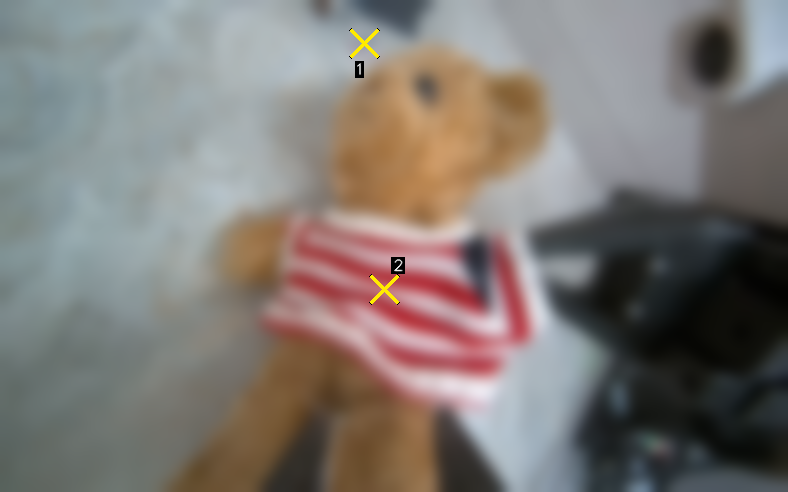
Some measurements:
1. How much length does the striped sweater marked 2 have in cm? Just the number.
13.5
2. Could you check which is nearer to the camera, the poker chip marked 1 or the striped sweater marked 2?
striped sweater
